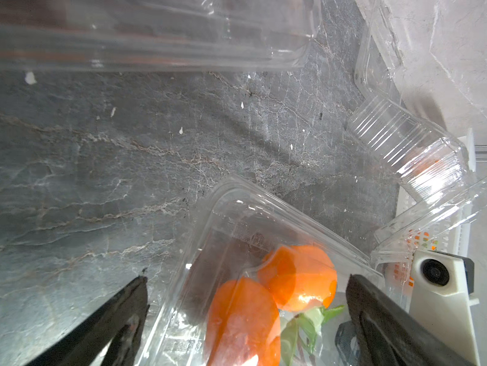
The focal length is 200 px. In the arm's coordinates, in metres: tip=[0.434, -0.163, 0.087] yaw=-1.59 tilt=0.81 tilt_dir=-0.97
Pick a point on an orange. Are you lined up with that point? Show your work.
Orange: pixel (243, 333)
Where the gripper would land if lowered straight down: (186, 247)
Offset right in the picture ~ 0.012 m
Offset up in the picture ~ -0.036 m
Picture right, in the arm's axes = (cos(yaw), sin(yaw)) = (cos(-1.59), sin(-1.59)) = (-0.019, -1.000)
Picture up, in the arm's axes = (-sin(yaw), cos(yaw)) = (1.000, -0.019)
Move = offset right * picture right + offset up * picture up = 0.012 * (-0.019, -1.000) + (-0.036) * (1.000, -0.019) = (-0.036, -0.011) m
New position = tip + move = (0.434, -0.163) + (-0.036, -0.011) = (0.398, -0.174) m
Distance to move = sqrt((-0.036)**2 + (-0.011)**2) = 0.038 m
Lined up (within 0.02 m)? 0.038 >= 0.02, so no
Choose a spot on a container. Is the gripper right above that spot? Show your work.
Container: pixel (74, 34)
Where the gripper would land if lowered straight down: (186, 247)
Offset right in the picture ~ -0.059 m
Offset up in the picture ~ 0.116 m
Picture right, in the arm's axes = (cos(yaw), sin(yaw)) = (cos(-1.59), sin(-1.59)) = (-0.019, -1.000)
Picture up, in the arm's axes = (-sin(yaw), cos(yaw)) = (1.000, -0.019)
Move = offset right * picture right + offset up * picture up = -0.059 * (-0.019, -1.000) + 0.116 * (1.000, -0.019) = (0.117, 0.057) m
New position = tip + move = (0.434, -0.163) + (0.117, 0.057) = (0.551, -0.106) m
Distance to move = sqrt(0.117**2 + 0.057**2) = 0.130 m
Lined up (within 0.02 m)? 0.130 >= 0.02, so no
